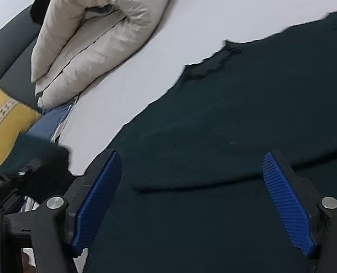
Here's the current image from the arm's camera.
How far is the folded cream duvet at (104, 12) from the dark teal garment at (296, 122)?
approx. 24.9 inches
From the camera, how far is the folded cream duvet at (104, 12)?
approx. 24.5 inches
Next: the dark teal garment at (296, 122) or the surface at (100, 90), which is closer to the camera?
the dark teal garment at (296, 122)
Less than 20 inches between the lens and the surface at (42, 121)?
no
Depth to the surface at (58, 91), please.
approx. 33.9 inches
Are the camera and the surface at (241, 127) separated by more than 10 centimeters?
yes
